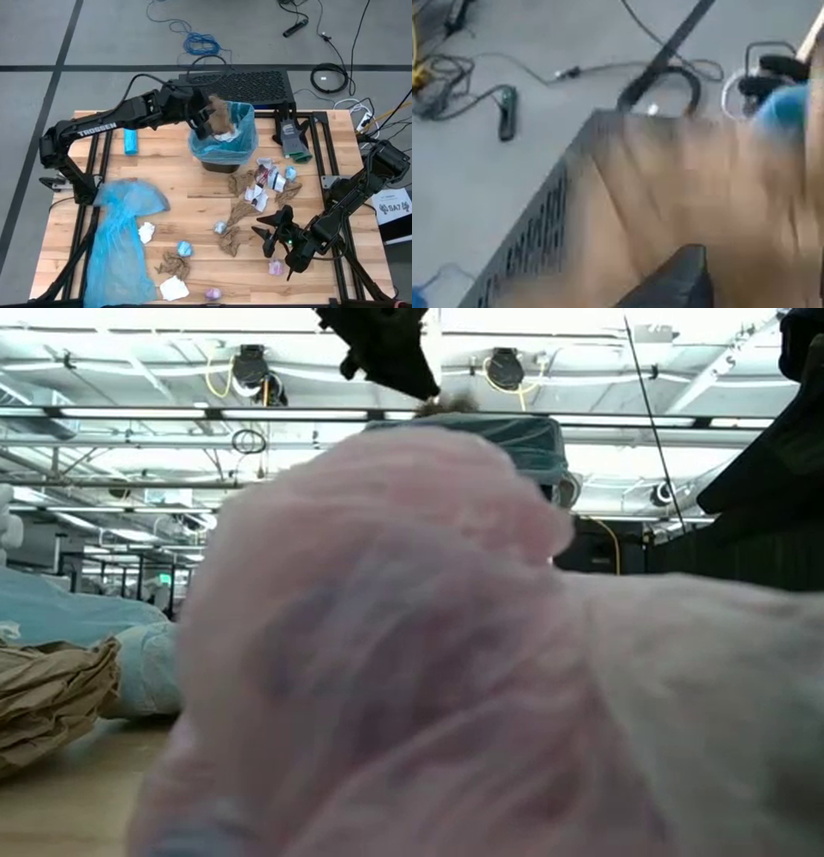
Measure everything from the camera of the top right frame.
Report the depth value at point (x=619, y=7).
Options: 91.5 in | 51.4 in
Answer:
91.5 in
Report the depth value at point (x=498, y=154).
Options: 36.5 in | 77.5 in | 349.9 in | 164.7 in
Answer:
77.5 in
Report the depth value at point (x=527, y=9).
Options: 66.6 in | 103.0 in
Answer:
103.0 in
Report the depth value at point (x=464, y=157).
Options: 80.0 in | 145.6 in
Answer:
80.0 in
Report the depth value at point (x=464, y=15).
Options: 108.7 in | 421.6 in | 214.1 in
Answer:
108.7 in
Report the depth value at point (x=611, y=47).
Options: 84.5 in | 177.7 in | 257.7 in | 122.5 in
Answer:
84.5 in
